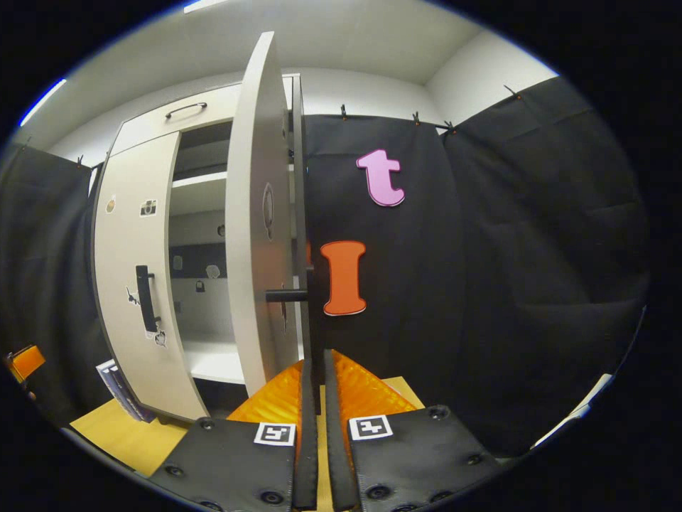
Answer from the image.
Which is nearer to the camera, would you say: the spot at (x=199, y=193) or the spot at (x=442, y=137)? The spot at (x=199, y=193) is closer.
